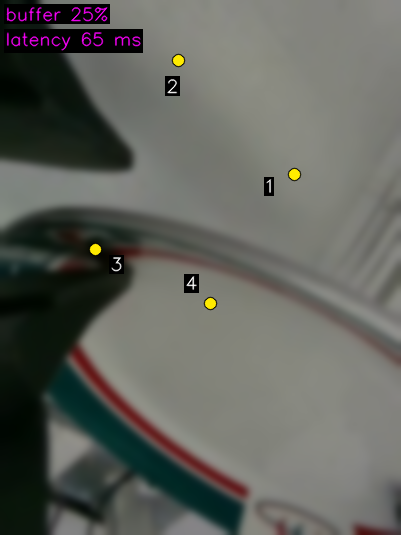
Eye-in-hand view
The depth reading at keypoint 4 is 153 mm.
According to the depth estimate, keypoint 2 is 355 mm from the camera.
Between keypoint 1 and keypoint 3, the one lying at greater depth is keypoint 1.
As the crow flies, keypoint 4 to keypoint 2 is 261 mm.
